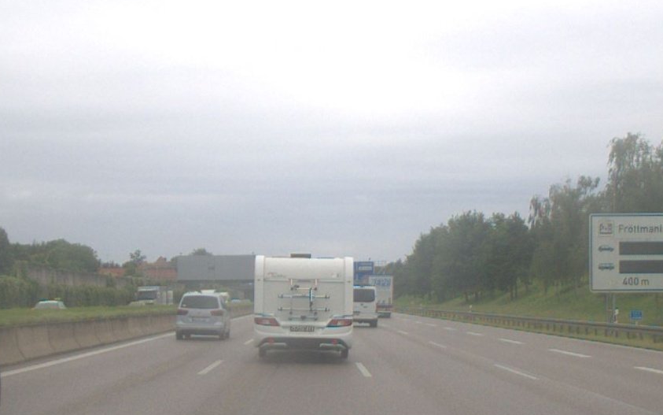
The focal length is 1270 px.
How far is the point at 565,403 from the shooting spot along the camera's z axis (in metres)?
19.4

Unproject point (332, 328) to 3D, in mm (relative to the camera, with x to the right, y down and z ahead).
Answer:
(20, 2722, 29811)

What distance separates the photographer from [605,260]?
61368 millimetres

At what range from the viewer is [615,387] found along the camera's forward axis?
23.5 m

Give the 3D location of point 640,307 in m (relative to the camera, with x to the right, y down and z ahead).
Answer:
(12.90, 3.97, 52.84)

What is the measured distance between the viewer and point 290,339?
2983cm

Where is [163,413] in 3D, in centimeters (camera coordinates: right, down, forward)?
(-225, 262, 1686)

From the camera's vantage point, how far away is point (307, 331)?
29970 millimetres

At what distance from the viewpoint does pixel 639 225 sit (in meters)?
61.5

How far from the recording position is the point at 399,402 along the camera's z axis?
753 inches

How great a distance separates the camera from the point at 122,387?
21.8m

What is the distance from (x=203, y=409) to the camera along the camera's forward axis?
17.7m
